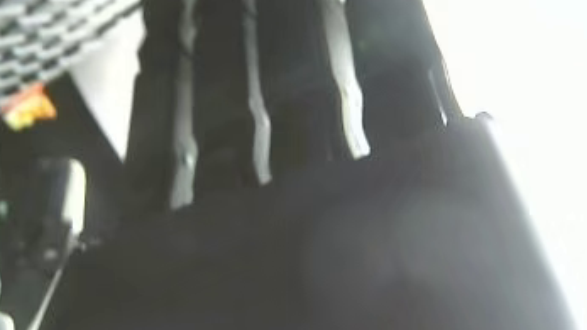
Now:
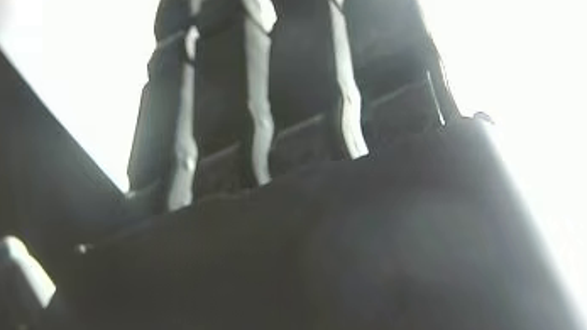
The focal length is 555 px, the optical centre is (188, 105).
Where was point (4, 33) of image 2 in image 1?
[98, 100]
